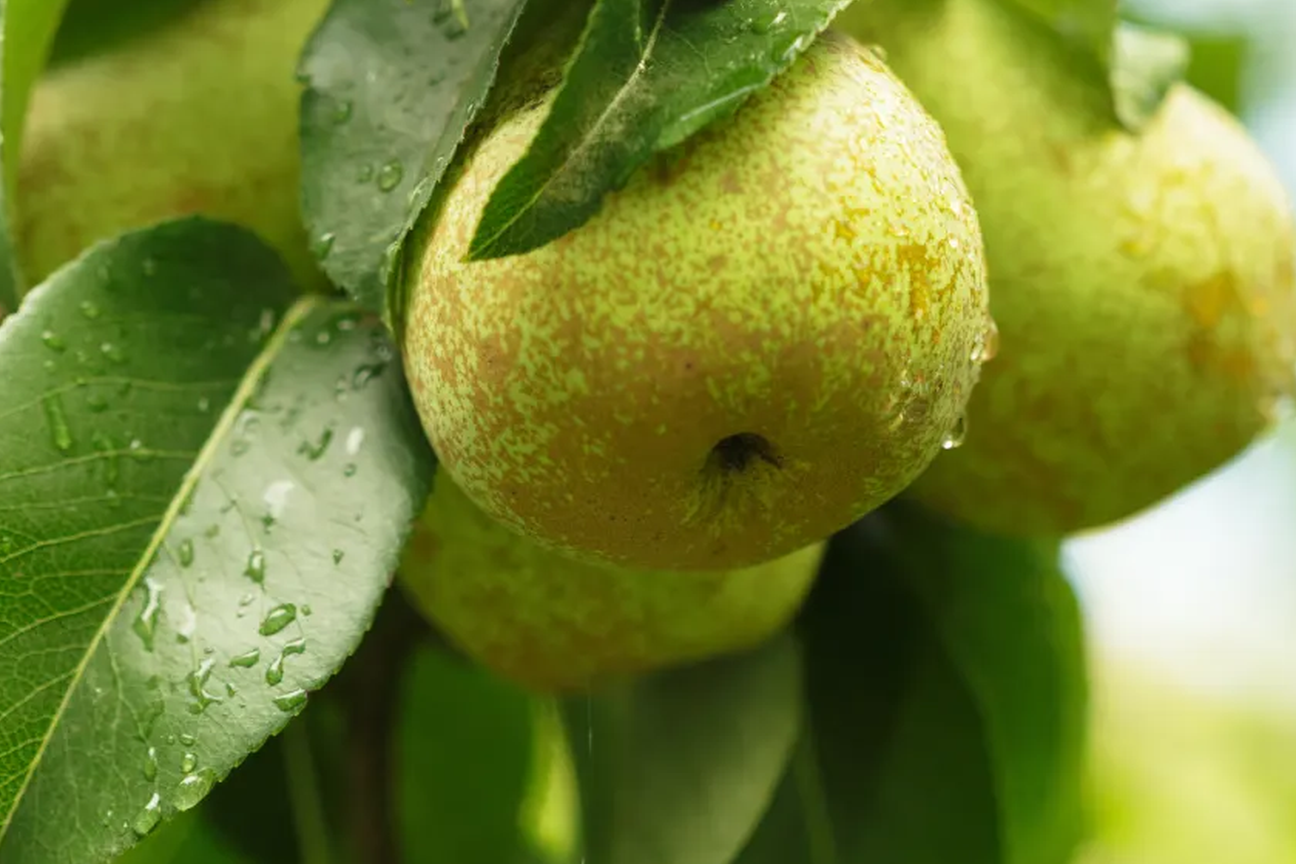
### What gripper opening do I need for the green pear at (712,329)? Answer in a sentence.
It's about 2.7 inches across.

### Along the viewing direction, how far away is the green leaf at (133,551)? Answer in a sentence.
That's 14.5 inches.

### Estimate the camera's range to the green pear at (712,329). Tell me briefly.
Close to 13.2 inches.

